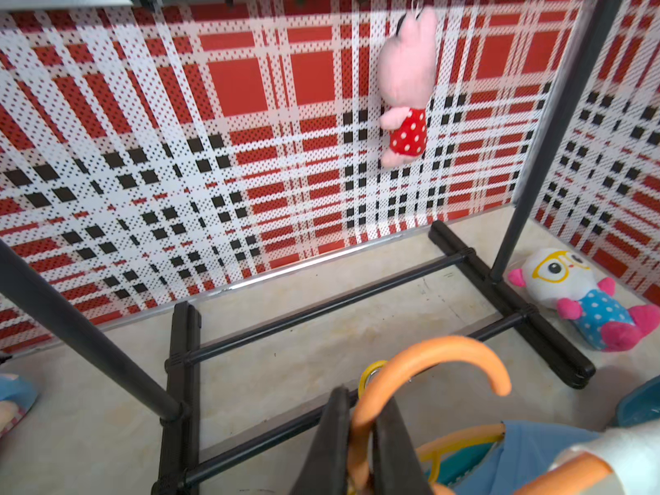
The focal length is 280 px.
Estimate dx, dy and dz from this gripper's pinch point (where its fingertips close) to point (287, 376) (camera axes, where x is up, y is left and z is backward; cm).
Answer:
(-14.5, 7.6, -36.3)

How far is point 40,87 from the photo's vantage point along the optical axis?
1.225 feet

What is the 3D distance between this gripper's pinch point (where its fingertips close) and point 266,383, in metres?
0.41

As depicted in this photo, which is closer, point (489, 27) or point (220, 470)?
point (220, 470)

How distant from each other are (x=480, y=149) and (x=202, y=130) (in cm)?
59.5

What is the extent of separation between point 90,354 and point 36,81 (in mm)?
316

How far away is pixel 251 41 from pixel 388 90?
7.91 inches

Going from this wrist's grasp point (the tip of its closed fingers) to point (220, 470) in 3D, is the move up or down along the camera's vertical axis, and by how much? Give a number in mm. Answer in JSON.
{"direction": "down", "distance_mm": 205}

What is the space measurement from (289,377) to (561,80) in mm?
797

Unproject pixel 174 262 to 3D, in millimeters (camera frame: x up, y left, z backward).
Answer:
(-28, 304, -588)

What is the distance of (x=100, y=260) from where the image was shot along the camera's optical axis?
1.752ft

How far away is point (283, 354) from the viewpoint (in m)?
0.49

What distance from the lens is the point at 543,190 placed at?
69.8 cm

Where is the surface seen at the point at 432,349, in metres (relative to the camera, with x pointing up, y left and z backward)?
(-0.028, -0.031, -0.080)

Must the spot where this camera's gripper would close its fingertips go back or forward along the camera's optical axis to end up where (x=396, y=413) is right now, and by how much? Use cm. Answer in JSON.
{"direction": "back", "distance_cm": 1.7}

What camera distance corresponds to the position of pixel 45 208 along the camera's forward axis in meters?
0.46

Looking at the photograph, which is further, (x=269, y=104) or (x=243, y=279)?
(x=243, y=279)

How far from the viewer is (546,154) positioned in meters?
0.34

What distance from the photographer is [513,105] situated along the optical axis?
0.59 meters

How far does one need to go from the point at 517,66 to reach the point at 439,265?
16.46 inches

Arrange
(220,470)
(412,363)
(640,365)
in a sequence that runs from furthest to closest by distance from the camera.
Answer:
1. (640,365)
2. (220,470)
3. (412,363)

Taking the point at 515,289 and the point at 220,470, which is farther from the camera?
the point at 515,289

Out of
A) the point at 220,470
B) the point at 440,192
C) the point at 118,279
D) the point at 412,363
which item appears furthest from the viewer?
the point at 440,192

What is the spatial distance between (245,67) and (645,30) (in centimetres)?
69.8

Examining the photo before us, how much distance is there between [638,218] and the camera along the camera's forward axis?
50.9 centimetres

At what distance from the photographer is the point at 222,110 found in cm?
44.4

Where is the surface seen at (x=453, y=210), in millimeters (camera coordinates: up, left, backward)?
(96, -342, -733)
